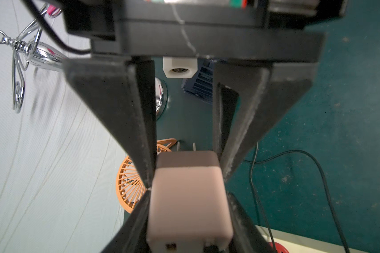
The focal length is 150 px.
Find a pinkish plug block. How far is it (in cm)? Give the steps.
Pixel: (189, 217)
Edges: (150, 201), (227, 201)
Size in the image = 227 - 150 = 77 px
Actual size ≈ 4.0 cm
Depth = focal length × actual size / size in the image = 150 × 4.0 / 77 = 7.8 cm
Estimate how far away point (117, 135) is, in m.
0.064
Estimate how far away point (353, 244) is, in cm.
17.9
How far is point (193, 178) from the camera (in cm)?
8.4
